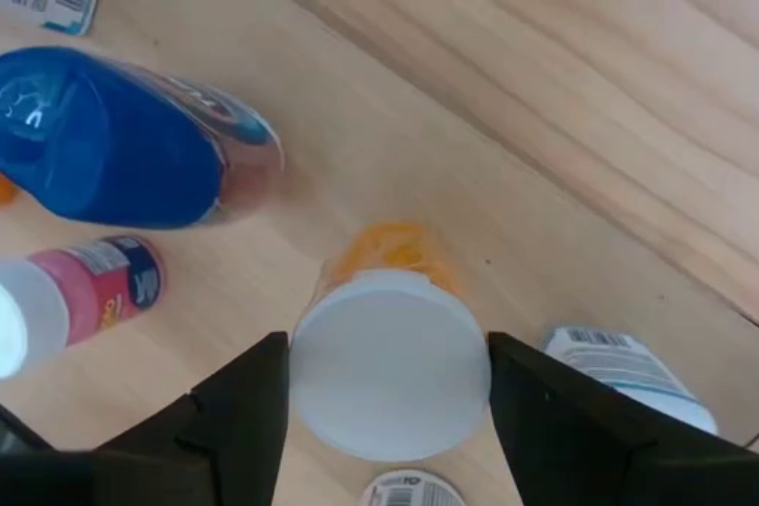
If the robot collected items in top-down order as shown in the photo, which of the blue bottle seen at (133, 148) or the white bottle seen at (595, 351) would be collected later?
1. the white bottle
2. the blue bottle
1. the white bottle

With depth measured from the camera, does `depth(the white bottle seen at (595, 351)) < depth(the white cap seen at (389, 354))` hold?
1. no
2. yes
1. no

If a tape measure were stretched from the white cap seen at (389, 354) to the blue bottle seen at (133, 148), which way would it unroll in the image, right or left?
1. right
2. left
2. left

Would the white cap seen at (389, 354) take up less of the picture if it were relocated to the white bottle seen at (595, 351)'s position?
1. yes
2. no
1. yes

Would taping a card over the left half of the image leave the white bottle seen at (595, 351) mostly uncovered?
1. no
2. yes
2. yes

